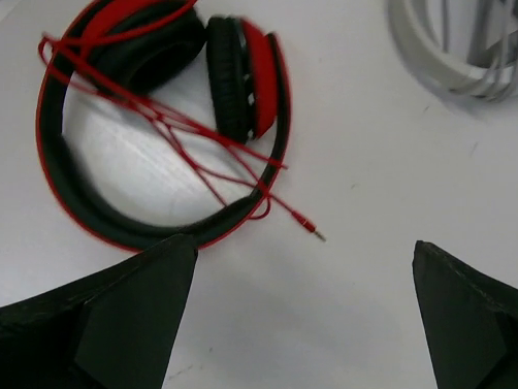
### Say whether the headphones at (139, 33) is less than 40 cm from the pincer tips. Reply YES or NO.
YES

